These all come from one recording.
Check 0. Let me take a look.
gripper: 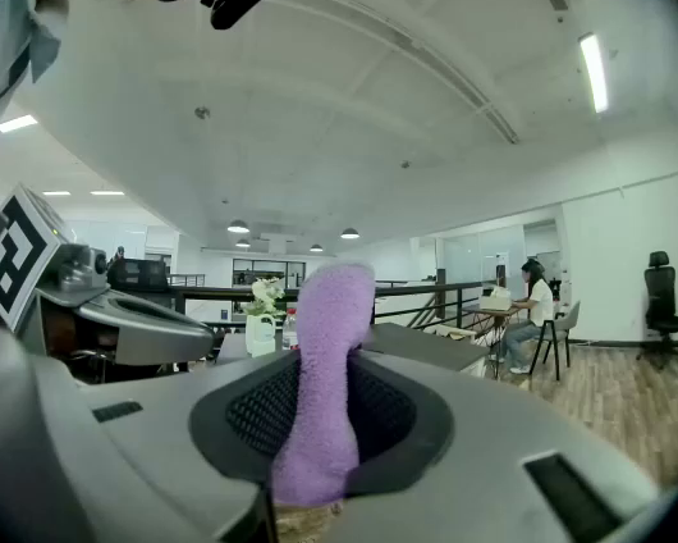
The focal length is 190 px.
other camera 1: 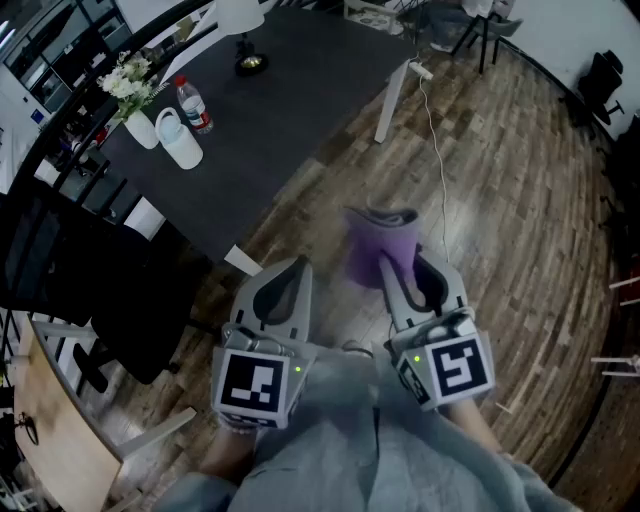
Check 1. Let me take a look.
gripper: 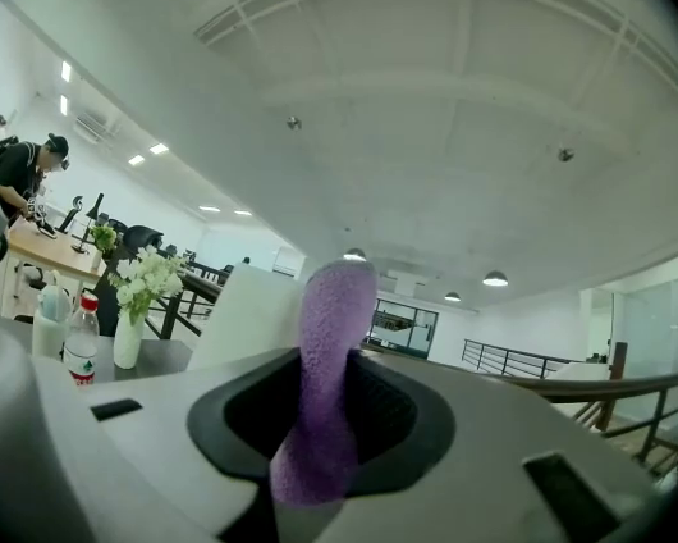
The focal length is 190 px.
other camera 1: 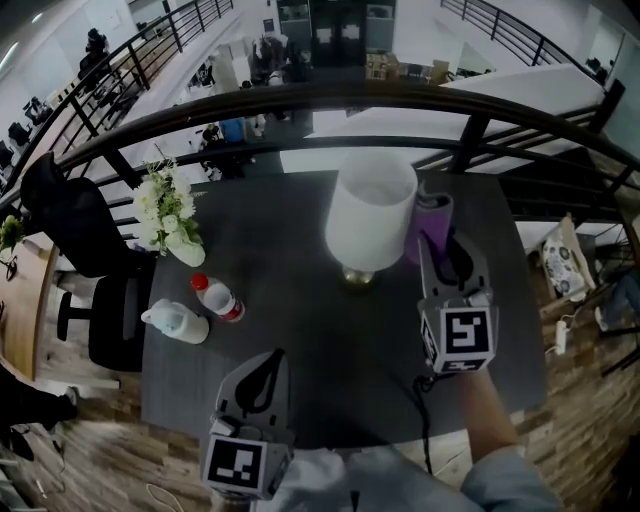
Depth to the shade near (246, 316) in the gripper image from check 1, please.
0.14 m
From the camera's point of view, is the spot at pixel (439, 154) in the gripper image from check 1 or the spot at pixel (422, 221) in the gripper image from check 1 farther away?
the spot at pixel (422, 221) in the gripper image from check 1
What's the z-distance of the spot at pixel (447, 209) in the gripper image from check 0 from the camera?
3.68 m
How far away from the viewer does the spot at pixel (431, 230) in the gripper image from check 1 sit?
4.15 m
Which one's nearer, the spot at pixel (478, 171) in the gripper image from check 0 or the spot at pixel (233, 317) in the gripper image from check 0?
the spot at pixel (478, 171) in the gripper image from check 0
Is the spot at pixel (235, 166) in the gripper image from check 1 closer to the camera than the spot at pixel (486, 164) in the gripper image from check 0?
yes
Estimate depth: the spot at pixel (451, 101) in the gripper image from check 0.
1.95 m
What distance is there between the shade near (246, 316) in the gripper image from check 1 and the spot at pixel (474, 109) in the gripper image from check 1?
2.98 m
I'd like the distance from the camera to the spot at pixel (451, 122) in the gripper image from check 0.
2.36 m
